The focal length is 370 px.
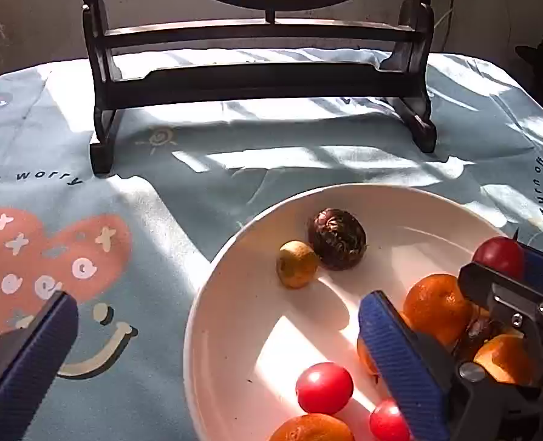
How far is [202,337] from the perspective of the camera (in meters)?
0.193

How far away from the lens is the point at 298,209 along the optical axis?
0.871ft

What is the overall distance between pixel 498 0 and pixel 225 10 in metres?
0.893

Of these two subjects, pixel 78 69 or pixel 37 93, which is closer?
pixel 37 93

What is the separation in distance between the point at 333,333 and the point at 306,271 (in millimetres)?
44

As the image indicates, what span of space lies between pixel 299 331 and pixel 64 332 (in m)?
0.157

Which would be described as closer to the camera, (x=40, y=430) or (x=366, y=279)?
(x=40, y=430)

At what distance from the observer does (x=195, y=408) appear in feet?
0.525

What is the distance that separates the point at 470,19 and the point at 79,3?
1139mm

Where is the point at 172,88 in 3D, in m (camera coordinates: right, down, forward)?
(-0.099, -0.135, 0.354)

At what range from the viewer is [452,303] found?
201 millimetres

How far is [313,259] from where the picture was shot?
0.791 feet

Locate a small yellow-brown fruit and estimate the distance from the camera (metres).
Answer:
(297, 265), 0.236 metres

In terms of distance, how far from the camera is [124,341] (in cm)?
21.4

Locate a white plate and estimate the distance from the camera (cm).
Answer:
[235, 339], 21.0 cm

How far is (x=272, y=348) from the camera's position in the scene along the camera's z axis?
217 millimetres

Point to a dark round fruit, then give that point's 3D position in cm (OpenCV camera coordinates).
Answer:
(337, 239), at (4.4, 1.3, 24.9)

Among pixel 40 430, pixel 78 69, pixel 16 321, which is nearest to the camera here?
pixel 40 430

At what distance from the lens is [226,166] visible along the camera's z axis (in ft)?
1.059

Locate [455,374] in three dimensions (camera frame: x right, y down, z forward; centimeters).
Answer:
(4.5, 3.7, 7.7)
